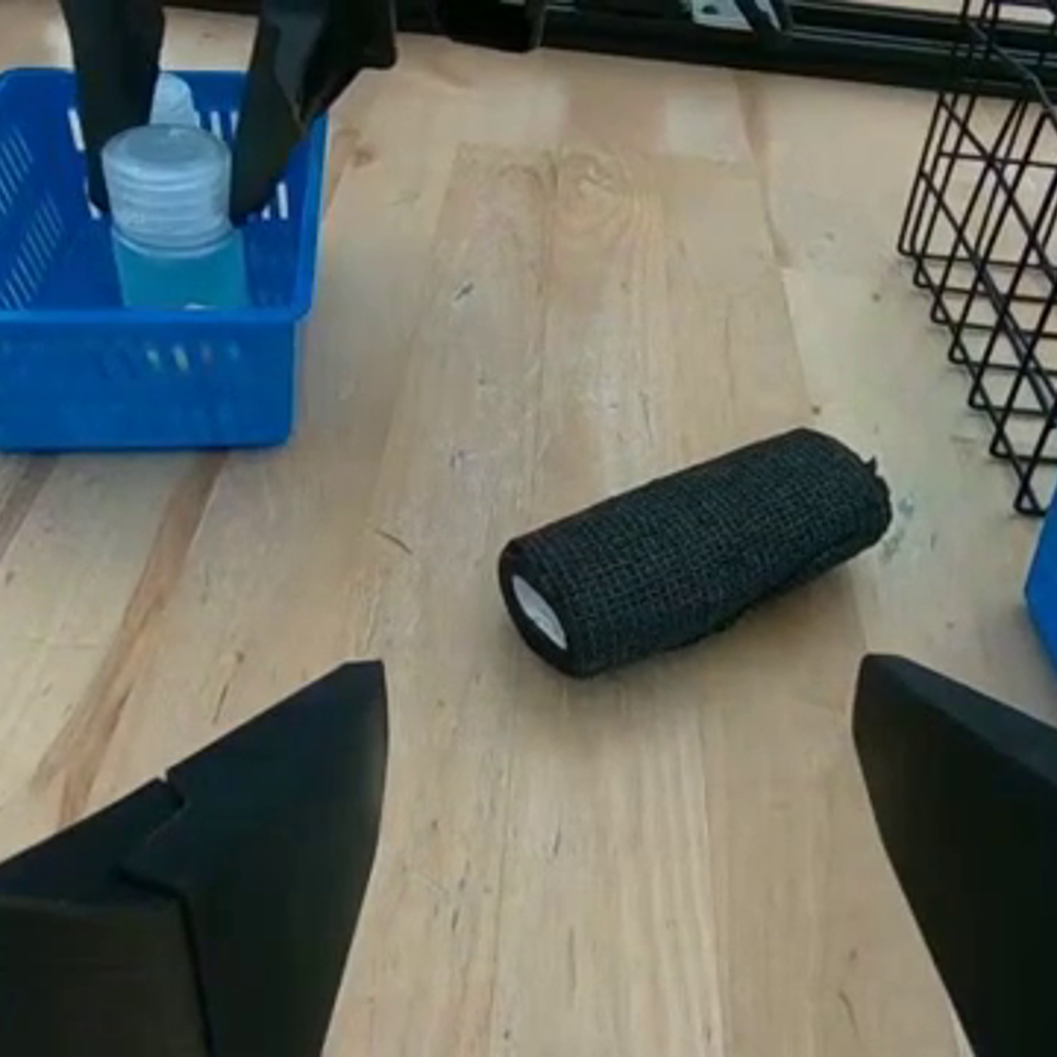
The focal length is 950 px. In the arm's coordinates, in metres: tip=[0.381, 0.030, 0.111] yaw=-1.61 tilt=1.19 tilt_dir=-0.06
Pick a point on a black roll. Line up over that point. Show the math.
Black roll: pixel (629, 576)
Where the gripper would land: (547, 1042)
Offset right in the image ≈ 0.018 m
Offset up in the image ≈ 0.093 m
Image right, in the arm's axes = (cos(yaw), sin(yaw)) = (cos(-1.61), sin(-1.61)) = (-0.039, -0.999)
Image up, in the arm's axes = (-sin(yaw), cos(yaw)) = (0.999, -0.039)
Move = offset right × image right + offset up × image up = 0.018 × (-0.039, -0.999) + 0.093 × (0.999, -0.039) = (0.092, -0.022) m
New position = tip + move = (0.381, 0.030) + (0.092, -0.022) = (0.473, 0.008) m
Distance to move = √(0.092² + (-0.022)²) = 0.095 m
Lined up to begin with (within 0.02 m)? 0.095 ≥ 0.02, so no
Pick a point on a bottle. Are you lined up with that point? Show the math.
Bottle: pixel (165, 160)
Where the gripper would land: (547, 1042)
Offset right in the image ≈ -0.102 m
Offset up in the image ≈ 0.171 m
Image right, in the arm's axes = (cos(yaw), sin(yaw)) = (cos(-1.61), sin(-1.61)) = (-0.039, -0.999)
Image up, in the arm's axes = (-sin(yaw), cos(yaw)) = (0.999, -0.039)
Move = offset right × image right + offset up × image up = -0.102 × (-0.039, -0.999) + 0.171 × (0.999, -0.039) = (0.175, 0.095) m
New position = tip + move = (0.381, 0.030) + (0.175, 0.095) = (0.556, 0.125) m
Distance to move = √(0.175² + 0.095²) = 0.199 m
Lined up (within 0.02 m)? 0.199 ≥ 0.02, so no
